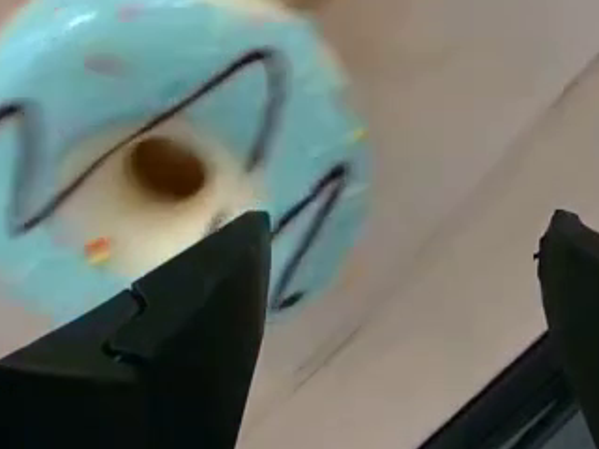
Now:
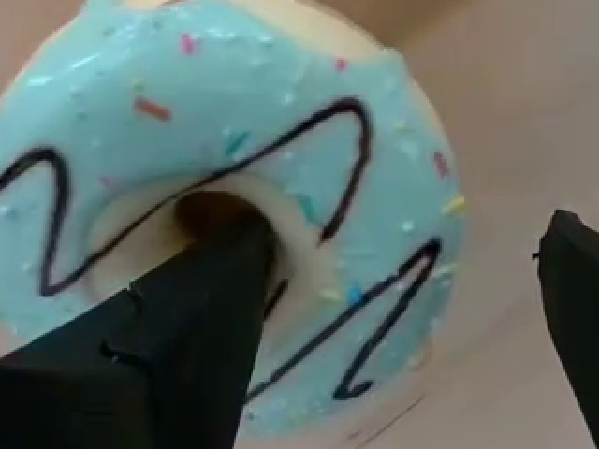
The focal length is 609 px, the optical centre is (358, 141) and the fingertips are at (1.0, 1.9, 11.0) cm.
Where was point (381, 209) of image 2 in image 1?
[293, 140]
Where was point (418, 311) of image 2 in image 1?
[335, 227]
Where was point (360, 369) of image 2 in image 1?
[289, 281]
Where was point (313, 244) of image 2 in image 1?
[240, 172]
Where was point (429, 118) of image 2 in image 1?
[330, 63]
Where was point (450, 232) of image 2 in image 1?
[356, 157]
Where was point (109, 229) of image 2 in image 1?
[72, 170]
